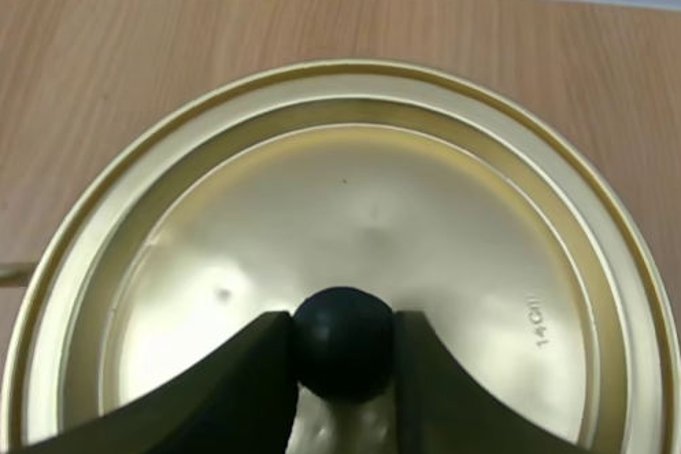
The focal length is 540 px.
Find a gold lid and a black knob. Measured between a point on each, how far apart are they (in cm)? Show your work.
Gold lid: at (366, 200), depth ≈ 14.8 cm
Black knob: at (343, 353), depth ≈ 11.3 cm
Offset across the image ≈ 3.2 cm
Depth offset = 14.8 − 11.3 = 3.5 cm
Straight-line distance = √(offset across the image² + depth offset²) = √(3.2² + 3.5²) = 4.7 cm
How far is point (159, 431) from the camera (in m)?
0.067
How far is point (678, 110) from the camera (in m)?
0.276
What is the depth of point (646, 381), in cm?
12.7
